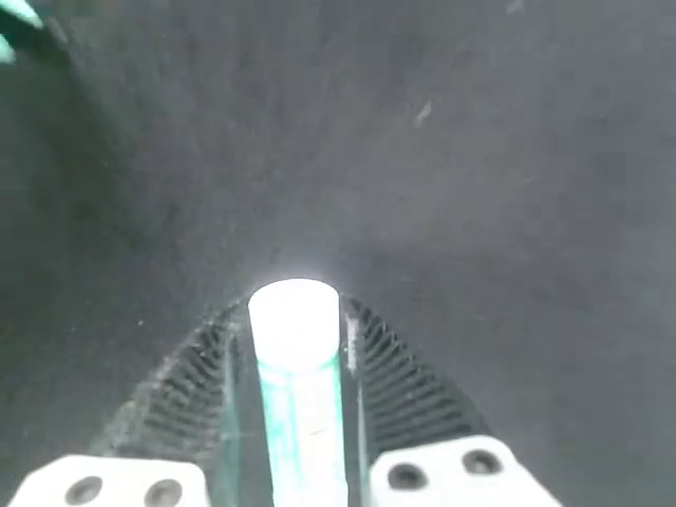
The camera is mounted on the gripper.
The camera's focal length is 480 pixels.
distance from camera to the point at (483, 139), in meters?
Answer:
0.161
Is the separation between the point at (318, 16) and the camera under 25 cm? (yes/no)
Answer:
Yes.
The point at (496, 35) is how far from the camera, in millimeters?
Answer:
156
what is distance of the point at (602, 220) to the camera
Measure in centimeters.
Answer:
17.2
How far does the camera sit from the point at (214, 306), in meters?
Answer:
0.160
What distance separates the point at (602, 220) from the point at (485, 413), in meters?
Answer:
0.082
